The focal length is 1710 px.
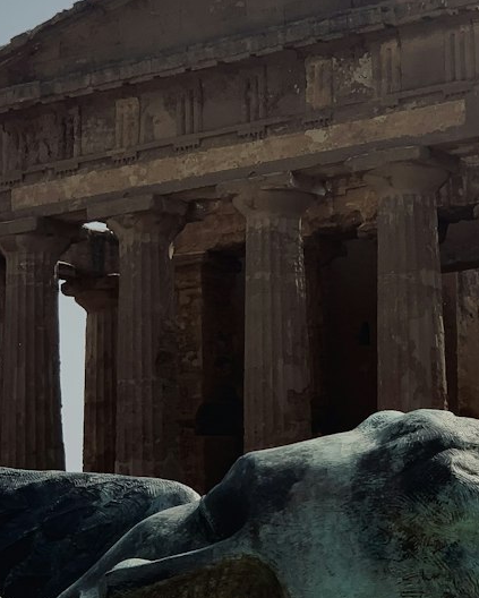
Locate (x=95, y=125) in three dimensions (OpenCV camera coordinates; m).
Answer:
(-2.11, -2.55, 25.39)

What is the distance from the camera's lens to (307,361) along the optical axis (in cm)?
2358

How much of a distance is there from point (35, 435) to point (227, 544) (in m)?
23.7

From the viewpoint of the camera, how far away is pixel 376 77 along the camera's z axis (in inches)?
882

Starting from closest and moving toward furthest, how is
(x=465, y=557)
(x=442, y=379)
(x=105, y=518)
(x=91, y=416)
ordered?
(x=465, y=557) < (x=105, y=518) < (x=442, y=379) < (x=91, y=416)

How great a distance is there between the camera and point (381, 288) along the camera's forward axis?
22.0 m

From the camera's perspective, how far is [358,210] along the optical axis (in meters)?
26.4

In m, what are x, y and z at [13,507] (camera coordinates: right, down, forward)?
(-0.32, 0.30, 2.45)

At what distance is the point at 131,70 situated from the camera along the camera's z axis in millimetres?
24494

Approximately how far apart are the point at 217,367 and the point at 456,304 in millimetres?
4219

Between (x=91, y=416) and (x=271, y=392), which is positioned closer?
(x=271, y=392)

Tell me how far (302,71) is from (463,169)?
335 cm

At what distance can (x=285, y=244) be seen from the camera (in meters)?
23.3

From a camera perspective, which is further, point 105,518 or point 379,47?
point 379,47

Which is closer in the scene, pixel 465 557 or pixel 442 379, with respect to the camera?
pixel 465 557

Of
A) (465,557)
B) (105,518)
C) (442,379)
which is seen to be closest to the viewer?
(465,557)

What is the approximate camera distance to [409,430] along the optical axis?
1.71 metres

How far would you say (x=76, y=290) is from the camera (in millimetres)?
30305

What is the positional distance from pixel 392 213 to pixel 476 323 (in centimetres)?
587

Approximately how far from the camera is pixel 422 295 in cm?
2177

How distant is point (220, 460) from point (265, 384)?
17.7 feet

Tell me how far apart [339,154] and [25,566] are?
20457 mm

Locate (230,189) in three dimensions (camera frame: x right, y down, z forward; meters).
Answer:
(-0.12, -1.50, 23.62)
